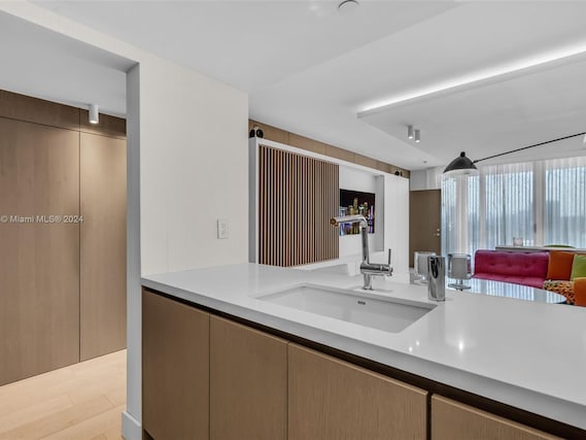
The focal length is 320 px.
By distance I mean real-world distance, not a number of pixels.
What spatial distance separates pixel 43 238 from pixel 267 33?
2.40m

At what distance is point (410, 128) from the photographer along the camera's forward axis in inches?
148

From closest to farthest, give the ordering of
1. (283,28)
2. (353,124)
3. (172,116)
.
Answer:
(283,28), (172,116), (353,124)

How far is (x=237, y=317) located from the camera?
1.20 m

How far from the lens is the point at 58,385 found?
2.39 meters

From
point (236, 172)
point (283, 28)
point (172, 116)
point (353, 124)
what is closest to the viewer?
point (283, 28)

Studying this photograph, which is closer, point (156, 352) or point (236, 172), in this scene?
point (156, 352)

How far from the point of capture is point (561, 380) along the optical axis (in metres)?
0.61

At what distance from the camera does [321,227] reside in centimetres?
434

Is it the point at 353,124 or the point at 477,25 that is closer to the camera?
the point at 477,25

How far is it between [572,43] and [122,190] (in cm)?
364

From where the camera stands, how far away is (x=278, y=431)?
996mm

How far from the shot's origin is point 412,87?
109 inches

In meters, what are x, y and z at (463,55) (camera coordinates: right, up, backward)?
(1.16, 1.12, -2.24)

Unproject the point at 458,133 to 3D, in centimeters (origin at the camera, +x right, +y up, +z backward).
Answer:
(205, 107, -409)

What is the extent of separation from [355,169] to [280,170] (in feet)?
6.61

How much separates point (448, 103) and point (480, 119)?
745mm

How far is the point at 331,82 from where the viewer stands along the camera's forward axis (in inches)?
105

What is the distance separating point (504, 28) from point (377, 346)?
6.87 ft

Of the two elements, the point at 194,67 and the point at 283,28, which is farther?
the point at 194,67

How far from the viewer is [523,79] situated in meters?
2.49

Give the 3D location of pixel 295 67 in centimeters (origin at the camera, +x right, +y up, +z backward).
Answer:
(1, 95, -201)

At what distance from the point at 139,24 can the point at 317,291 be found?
61.3 inches
